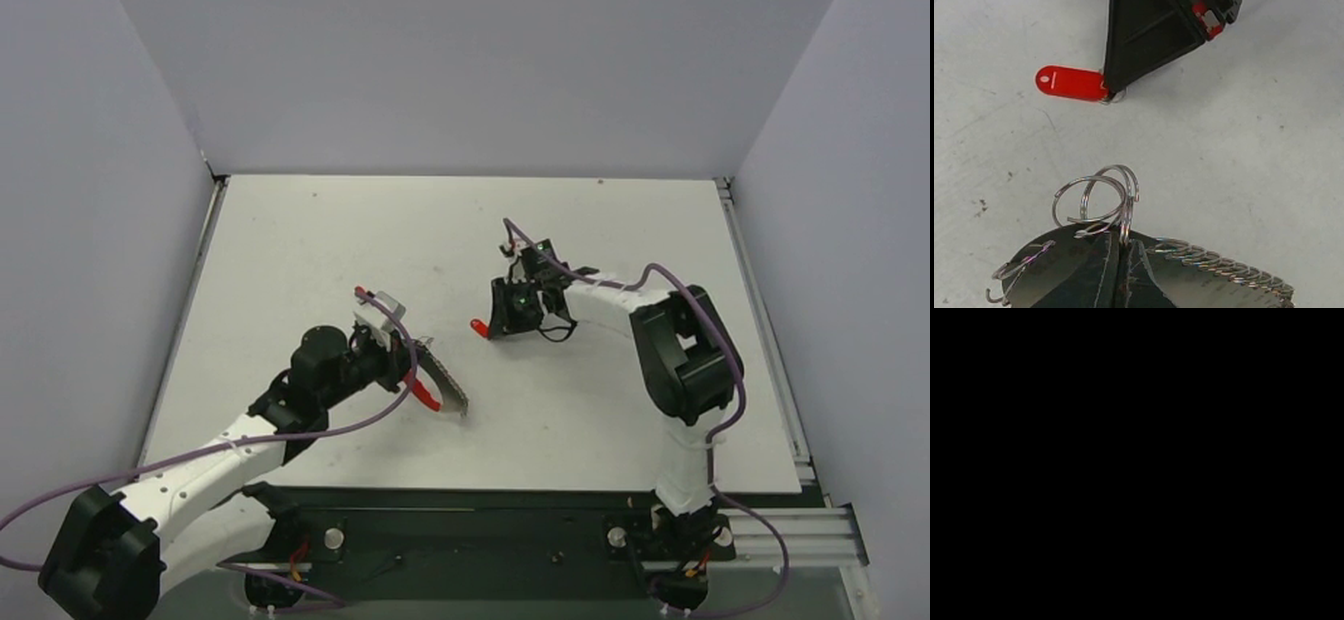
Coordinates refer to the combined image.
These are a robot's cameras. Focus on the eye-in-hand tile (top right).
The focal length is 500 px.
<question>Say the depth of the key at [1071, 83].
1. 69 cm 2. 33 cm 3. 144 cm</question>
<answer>2.</answer>
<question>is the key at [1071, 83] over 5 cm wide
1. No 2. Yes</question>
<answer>1.</answer>
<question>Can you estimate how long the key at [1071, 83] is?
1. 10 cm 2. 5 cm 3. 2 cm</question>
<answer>2.</answer>
